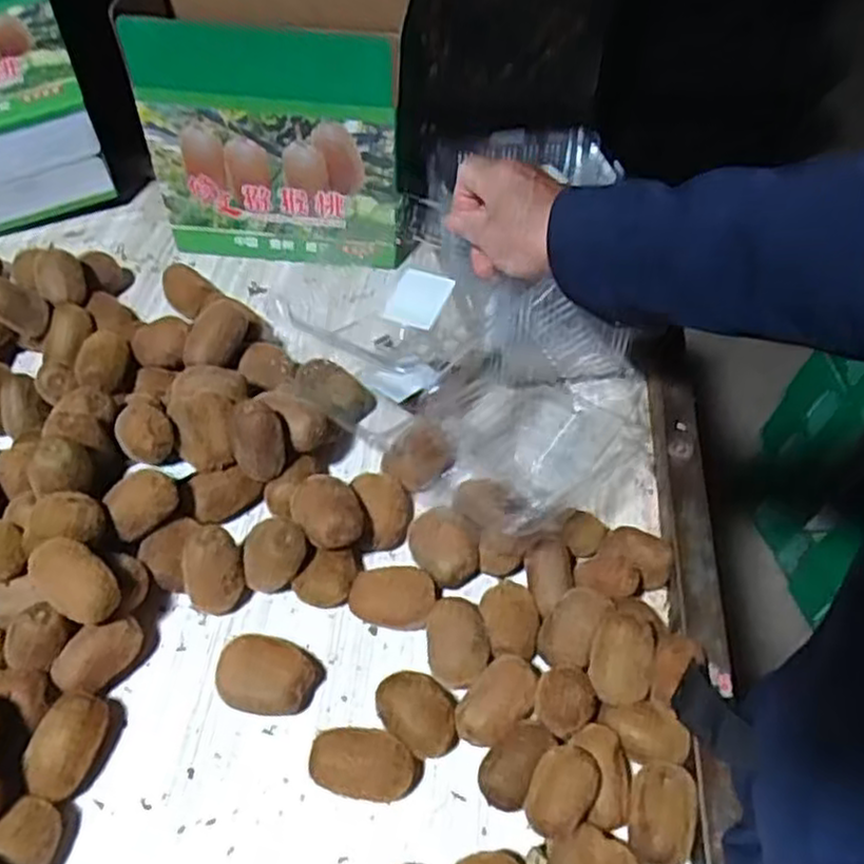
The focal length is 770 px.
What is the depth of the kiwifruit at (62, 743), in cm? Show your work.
Opposite edges: (91, 695), (42, 799)
Real size ~ 7.4 cm
Size in pixels = sqrt((91 - 42)**2 + (799 - 695)**2) = 115 px
Depth = focal length * real size / size in pixels = 770 * 7.4 / 115 = 49.5 cm
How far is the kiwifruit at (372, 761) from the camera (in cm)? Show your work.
Opposite edges: (309, 753), (422, 773)
Real size ~ 7.2 cm
Size in pixels = sqrt((422 - 309)**2 + (773 - 753)**2) = 115 px
Depth = focal length * real size / size in pixels = 770 * 7.2 / 115 = 48.2 cm
